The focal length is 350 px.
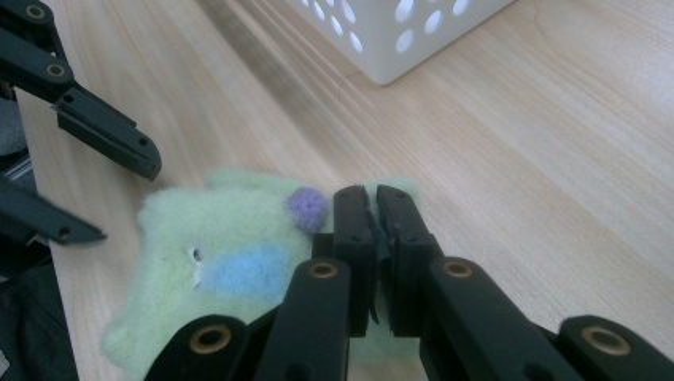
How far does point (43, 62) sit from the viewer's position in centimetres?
12.2

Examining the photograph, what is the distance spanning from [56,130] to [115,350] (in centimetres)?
16.3

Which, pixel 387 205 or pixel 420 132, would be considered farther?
pixel 420 132

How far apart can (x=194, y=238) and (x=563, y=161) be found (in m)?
0.13

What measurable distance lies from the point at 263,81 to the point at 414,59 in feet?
0.25

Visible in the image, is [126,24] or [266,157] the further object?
[126,24]

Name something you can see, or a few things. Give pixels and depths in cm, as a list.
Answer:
- toy (215, 238): 9.2 cm
- basket (398, 40): 13.8 cm

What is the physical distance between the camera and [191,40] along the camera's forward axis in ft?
0.67

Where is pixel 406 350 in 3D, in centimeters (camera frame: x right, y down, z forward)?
(1.8, 4.2, 9.0)

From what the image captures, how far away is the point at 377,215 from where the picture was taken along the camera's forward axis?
9.8 centimetres

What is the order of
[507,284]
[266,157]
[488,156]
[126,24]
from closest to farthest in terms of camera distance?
1. [507,284]
2. [488,156]
3. [266,157]
4. [126,24]

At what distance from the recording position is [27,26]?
0.12 meters

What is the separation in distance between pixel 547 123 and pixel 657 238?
0.05 m

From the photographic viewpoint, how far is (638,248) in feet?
0.37

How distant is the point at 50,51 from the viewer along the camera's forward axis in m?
0.13

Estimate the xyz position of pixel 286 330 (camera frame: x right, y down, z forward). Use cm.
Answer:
(-0.8, 2.2, 5.3)

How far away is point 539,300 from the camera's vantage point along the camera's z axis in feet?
0.37

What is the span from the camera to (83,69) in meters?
0.21
